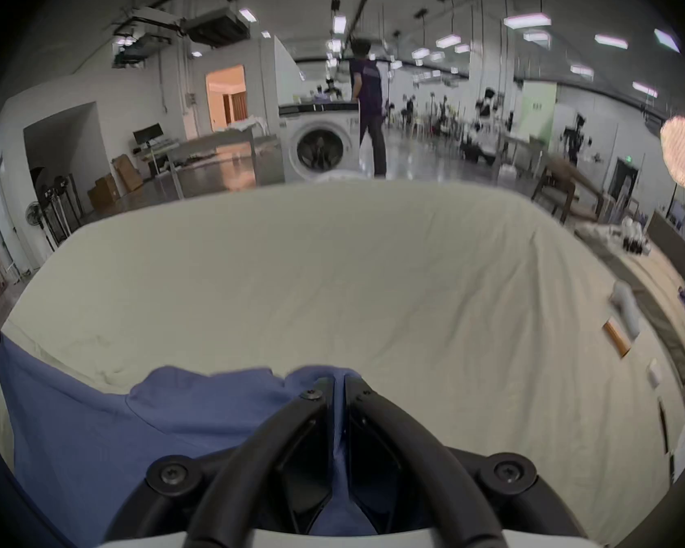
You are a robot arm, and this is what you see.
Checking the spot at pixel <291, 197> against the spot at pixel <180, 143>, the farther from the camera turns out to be the spot at pixel <180, 143>.
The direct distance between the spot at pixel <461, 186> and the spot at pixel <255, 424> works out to 30.2 inches.
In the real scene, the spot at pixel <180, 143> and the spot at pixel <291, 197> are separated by 57.7 inches, point to point.
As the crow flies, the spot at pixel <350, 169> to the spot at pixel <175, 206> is 54.2 inches.
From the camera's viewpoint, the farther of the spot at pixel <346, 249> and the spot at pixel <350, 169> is the spot at pixel <350, 169>.
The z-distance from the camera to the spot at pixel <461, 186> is 25.0 inches.
